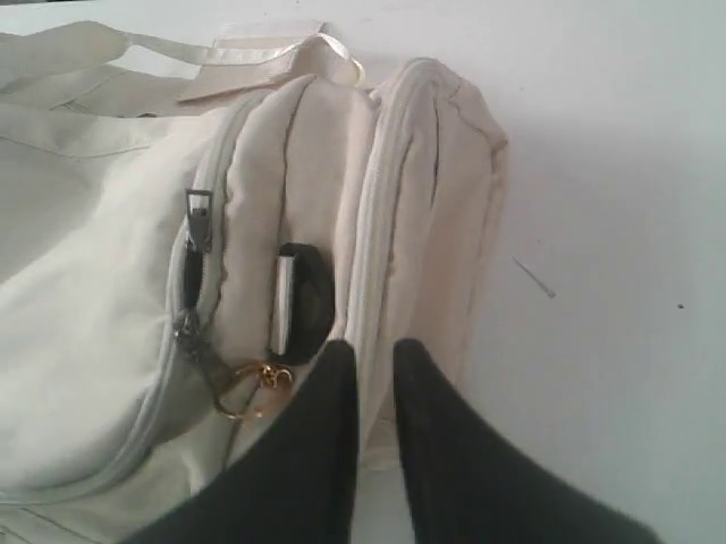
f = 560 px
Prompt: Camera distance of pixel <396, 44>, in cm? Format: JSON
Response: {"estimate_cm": 50.5}

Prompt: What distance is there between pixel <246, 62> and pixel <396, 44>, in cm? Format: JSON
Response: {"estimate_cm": 14.1}

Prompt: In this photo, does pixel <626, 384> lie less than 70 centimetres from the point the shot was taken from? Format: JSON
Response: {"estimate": true}

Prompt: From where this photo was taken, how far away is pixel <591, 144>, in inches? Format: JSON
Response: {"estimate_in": 16.4}

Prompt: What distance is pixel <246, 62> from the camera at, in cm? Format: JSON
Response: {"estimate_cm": 52.8}

